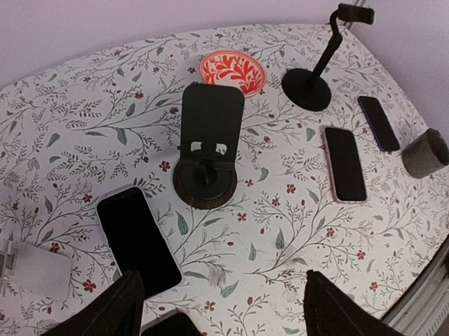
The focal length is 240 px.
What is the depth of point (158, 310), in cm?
26.3
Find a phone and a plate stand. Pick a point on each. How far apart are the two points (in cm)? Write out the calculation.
Phone: at (137, 238), depth ≈ 28.8 cm
Plate stand: at (210, 126), depth ≈ 26.8 cm
Offset across the image ≈ 17.0 cm
Depth offset = 28.8 - 26.8 = 2.0 cm
Distance = √(offset across the image² + depth offset²) = √(17.0² + 2.0²) = 17.1 cm
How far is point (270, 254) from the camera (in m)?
0.317
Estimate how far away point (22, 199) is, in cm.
28.8
